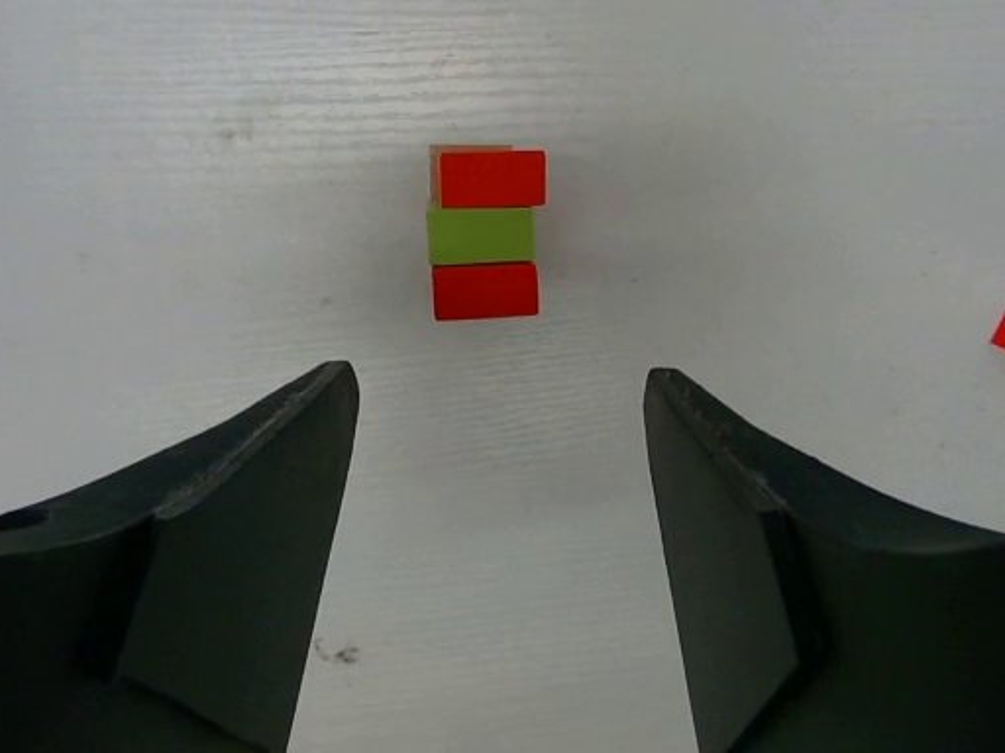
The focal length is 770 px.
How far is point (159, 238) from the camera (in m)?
0.241
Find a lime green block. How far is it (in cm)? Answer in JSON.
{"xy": [489, 234], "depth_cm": 17.8}
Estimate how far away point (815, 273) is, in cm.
26.7
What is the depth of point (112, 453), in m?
0.252
